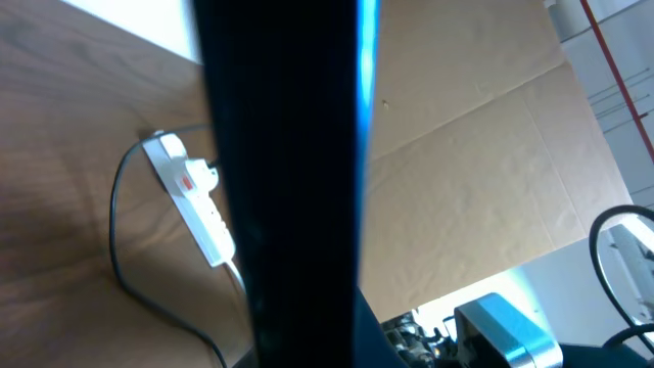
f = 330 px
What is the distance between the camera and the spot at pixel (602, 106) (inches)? 115.3
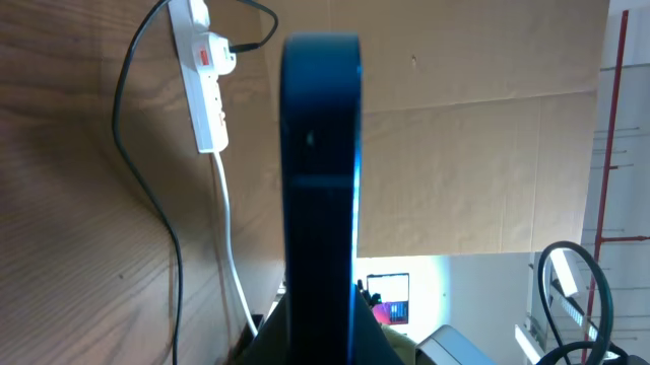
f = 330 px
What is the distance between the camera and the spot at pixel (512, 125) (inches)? 31.9
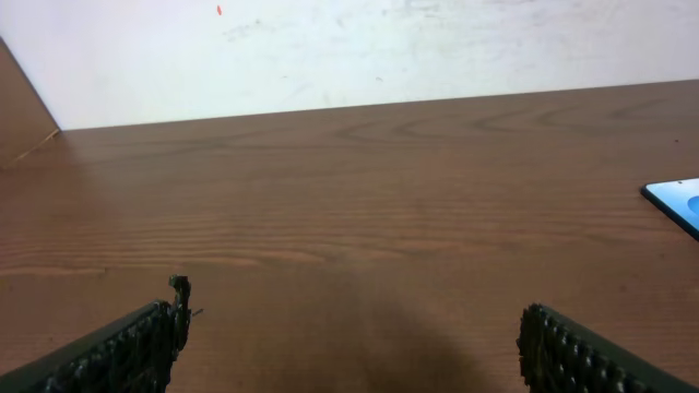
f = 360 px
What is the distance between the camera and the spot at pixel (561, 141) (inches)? 17.7
